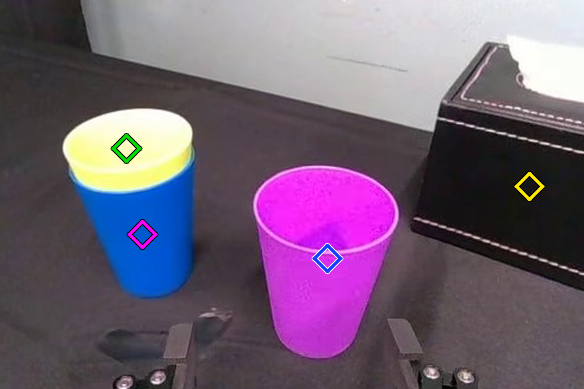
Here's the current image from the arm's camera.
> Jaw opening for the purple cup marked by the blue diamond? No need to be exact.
2 inches
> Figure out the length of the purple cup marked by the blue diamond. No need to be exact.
4 inches
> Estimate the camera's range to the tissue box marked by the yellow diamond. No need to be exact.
10 inches
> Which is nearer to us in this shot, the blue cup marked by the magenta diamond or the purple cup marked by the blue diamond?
the purple cup
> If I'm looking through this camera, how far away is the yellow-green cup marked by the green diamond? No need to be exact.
10 inches
